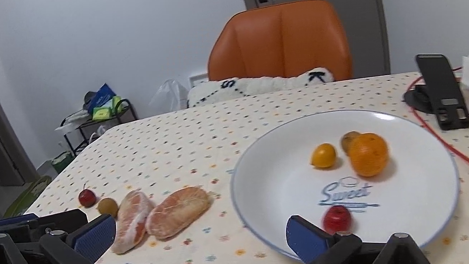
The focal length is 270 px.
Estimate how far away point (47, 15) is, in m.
1.71
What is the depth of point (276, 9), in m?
0.75
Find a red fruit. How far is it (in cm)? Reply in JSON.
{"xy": [338, 218], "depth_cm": 17.7}
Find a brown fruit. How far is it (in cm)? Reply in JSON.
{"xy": [349, 140], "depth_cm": 24.5}
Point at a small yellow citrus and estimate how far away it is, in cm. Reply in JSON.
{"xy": [322, 155], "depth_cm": 24.8}
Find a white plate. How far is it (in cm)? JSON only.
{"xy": [277, 181], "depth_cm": 25.9}
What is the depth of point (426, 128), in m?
0.25
